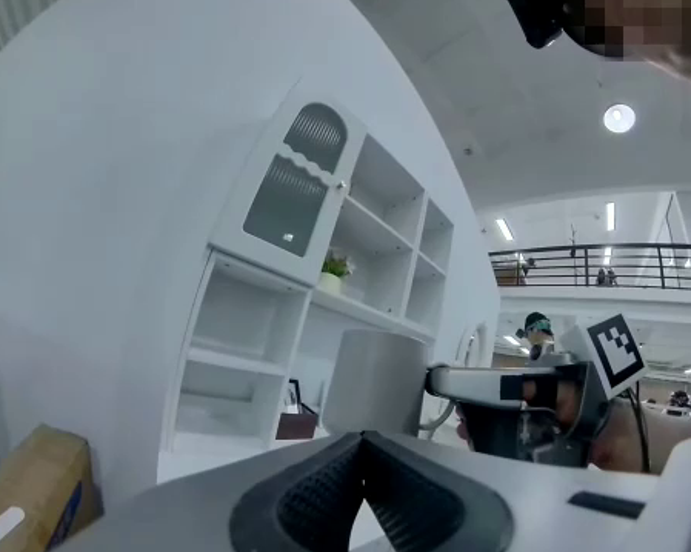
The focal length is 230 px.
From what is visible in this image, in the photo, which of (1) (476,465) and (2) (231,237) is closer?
(1) (476,465)

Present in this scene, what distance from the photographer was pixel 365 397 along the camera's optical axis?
16.0cm

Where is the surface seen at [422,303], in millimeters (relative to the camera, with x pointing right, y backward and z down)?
(392, -1136, 136)

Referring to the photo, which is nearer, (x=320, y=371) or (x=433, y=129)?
(x=320, y=371)

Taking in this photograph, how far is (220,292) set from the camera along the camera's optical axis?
712 millimetres

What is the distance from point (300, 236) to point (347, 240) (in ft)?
1.283

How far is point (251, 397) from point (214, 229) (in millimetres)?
583

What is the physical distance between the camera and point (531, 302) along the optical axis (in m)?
3.601

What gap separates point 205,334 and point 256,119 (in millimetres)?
817

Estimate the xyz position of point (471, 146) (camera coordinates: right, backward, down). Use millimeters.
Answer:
(2623, -4370, -2840)

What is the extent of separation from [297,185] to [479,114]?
16.933 feet

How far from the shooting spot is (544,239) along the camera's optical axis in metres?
4.652

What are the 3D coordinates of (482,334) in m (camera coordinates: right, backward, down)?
(1.255, -1.877, 0.507)

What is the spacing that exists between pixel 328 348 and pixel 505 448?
0.840 meters

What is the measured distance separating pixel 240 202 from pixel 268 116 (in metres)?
0.557

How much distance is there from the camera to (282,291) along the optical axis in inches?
28.86

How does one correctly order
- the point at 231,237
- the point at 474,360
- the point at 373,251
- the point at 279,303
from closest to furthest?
the point at 231,237, the point at 279,303, the point at 373,251, the point at 474,360

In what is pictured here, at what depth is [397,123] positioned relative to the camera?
132.4cm

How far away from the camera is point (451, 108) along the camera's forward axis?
12.912 feet

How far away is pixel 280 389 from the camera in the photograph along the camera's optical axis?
574mm

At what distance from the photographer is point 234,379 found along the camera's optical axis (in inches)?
27.68

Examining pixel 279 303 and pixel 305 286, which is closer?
pixel 305 286

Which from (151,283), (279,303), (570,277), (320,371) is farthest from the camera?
(570,277)
